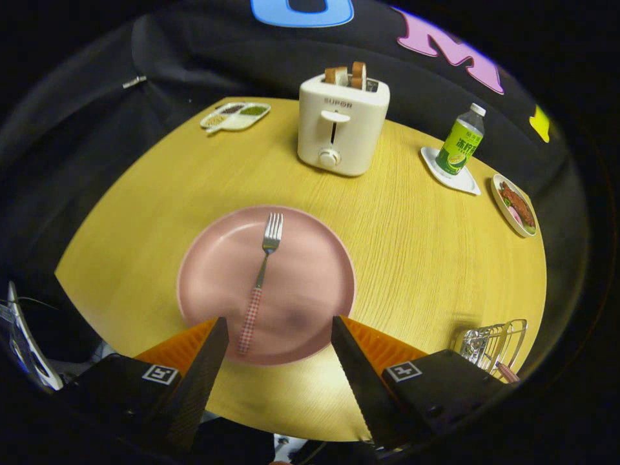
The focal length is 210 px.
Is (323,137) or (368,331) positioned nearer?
(368,331)

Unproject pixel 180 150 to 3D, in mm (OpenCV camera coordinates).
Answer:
(-287, -222, 385)

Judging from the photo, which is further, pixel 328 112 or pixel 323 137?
pixel 323 137

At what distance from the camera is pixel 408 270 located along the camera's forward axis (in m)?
0.262

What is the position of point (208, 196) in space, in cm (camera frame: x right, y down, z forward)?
(-16.2, -6.9, 31.1)

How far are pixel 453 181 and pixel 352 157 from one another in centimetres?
24.6

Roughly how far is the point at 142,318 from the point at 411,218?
1.412ft

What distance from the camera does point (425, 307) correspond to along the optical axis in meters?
0.235

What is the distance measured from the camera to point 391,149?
416 mm

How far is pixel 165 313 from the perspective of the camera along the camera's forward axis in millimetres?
205

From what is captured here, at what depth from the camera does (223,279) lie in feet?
0.761

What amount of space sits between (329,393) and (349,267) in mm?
173

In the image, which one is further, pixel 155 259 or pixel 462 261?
pixel 462 261

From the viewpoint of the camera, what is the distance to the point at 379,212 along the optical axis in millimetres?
313

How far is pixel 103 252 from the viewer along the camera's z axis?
23.6 centimetres

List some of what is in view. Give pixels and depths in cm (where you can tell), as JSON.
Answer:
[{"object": "round yellow wooden bench", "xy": [418, 258], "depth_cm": 27.3}, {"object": "small white divided tray", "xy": [236, 116], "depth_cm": 44.8}, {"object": "silver wire cutlery holder", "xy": [495, 345]}, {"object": "white square coaster", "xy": [466, 183]}, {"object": "white cap", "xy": [477, 110]}, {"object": "round pink plate", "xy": [308, 258], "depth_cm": 25.6}]

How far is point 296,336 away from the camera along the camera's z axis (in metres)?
0.204

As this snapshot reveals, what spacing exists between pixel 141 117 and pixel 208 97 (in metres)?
0.306
